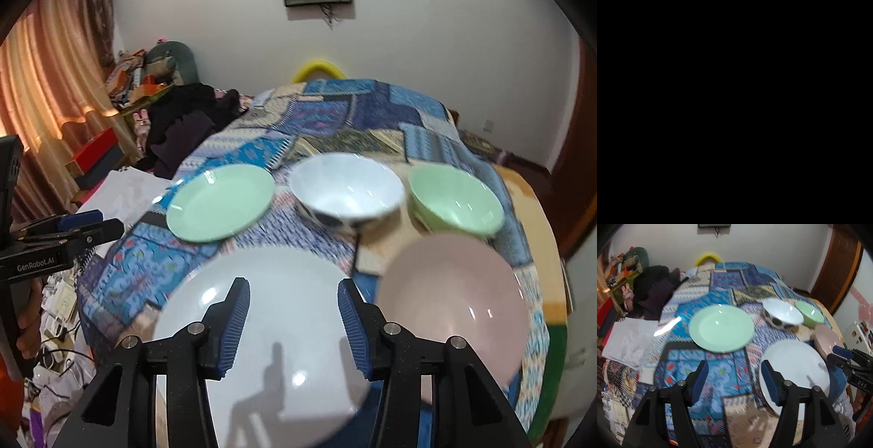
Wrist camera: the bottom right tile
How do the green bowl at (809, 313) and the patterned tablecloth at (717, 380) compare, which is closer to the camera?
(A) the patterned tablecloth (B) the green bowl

A

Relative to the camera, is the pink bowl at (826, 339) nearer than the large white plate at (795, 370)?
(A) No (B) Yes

A

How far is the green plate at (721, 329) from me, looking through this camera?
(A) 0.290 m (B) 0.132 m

A

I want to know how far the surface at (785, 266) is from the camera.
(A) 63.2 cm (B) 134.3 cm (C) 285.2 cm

B

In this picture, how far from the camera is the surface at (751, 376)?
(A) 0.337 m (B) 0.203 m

B

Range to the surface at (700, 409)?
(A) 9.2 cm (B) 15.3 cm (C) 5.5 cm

B

